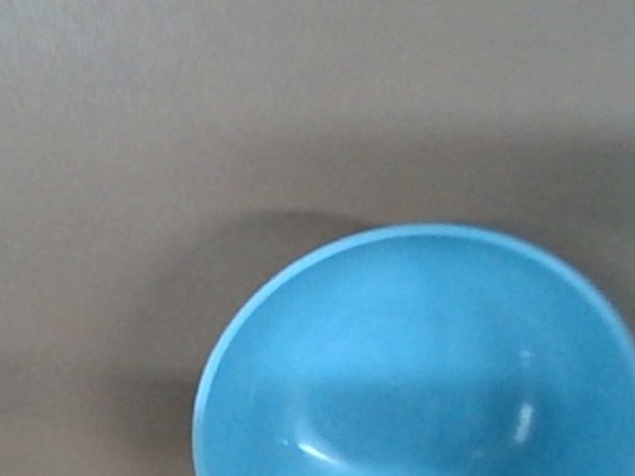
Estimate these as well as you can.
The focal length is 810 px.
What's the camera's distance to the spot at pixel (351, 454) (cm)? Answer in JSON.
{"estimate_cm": 29.7}
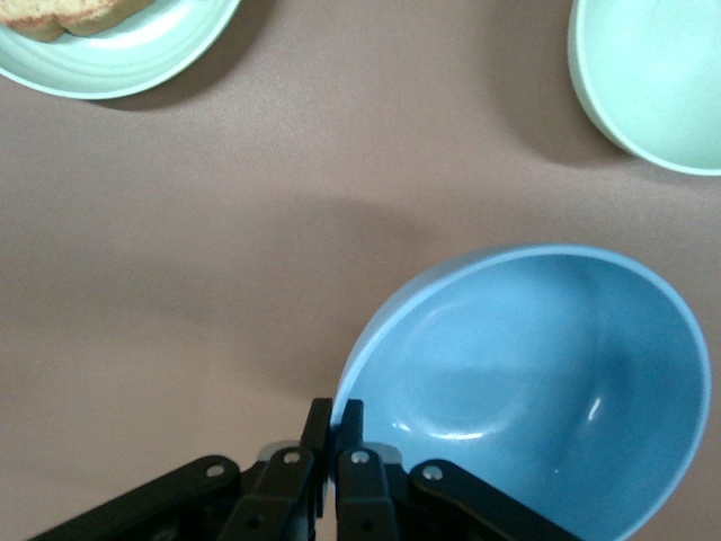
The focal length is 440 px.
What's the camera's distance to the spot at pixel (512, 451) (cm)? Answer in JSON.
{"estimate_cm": 18.7}
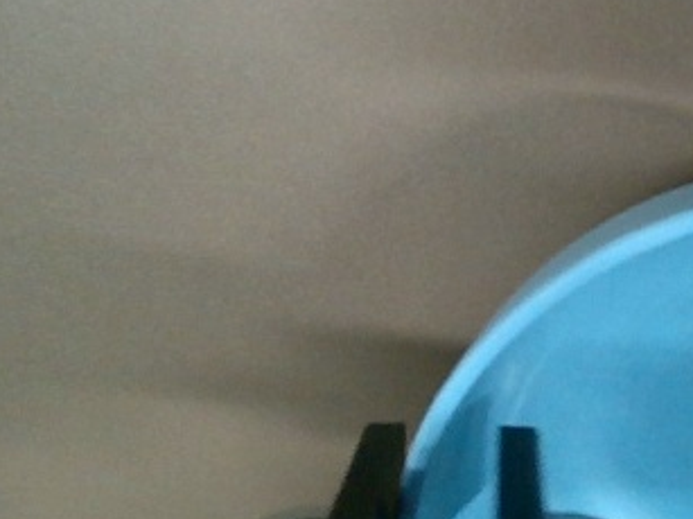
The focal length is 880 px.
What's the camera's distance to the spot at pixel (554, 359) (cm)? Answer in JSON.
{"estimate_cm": 17.6}
